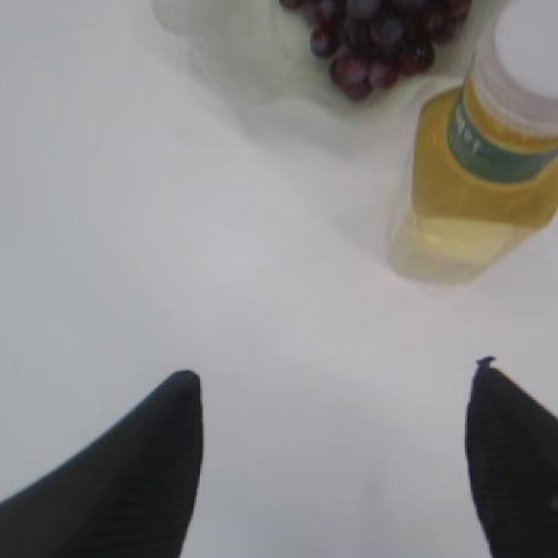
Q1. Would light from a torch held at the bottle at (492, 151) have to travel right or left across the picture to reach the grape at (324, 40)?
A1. Left.

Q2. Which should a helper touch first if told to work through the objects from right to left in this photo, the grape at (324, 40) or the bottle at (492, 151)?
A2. The bottle.

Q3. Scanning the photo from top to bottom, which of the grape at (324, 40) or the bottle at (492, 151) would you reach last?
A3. The bottle.

